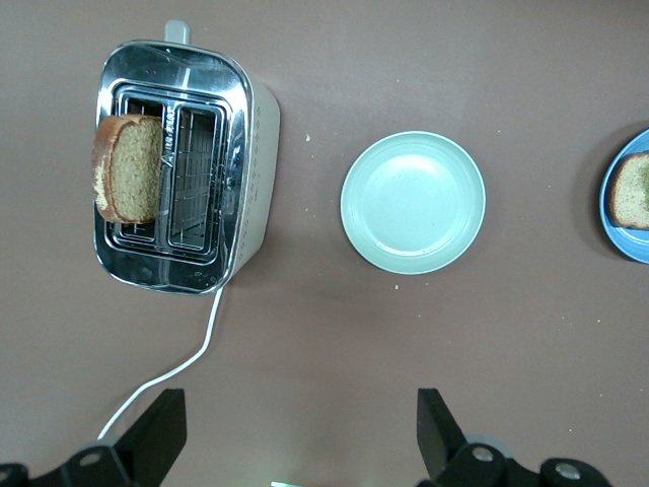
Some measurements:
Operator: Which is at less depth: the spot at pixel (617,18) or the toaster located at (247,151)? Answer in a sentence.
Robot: Between the spot at pixel (617,18) and the toaster located at (247,151), the one closer to the camera is the toaster located at (247,151).
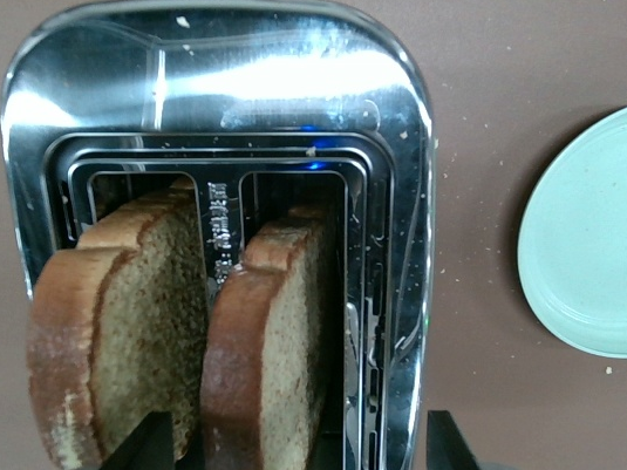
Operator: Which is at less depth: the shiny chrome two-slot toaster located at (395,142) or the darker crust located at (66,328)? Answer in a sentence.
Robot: Between the shiny chrome two-slot toaster located at (395,142) and the darker crust located at (66,328), the one closer to the camera is the darker crust.
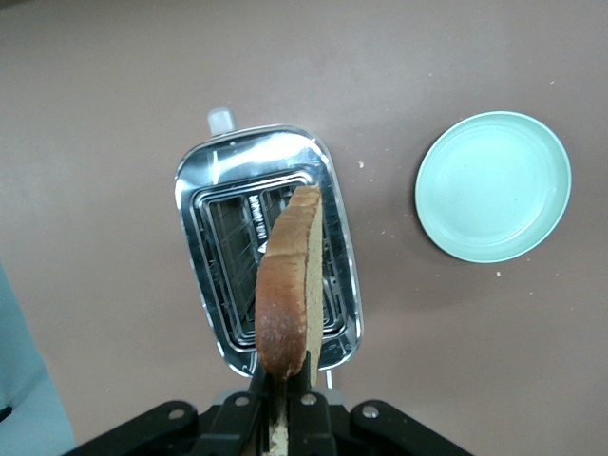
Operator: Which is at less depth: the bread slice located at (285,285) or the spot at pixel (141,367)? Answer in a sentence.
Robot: Between the bread slice located at (285,285) and the spot at pixel (141,367), the one closer to the camera is the bread slice located at (285,285).
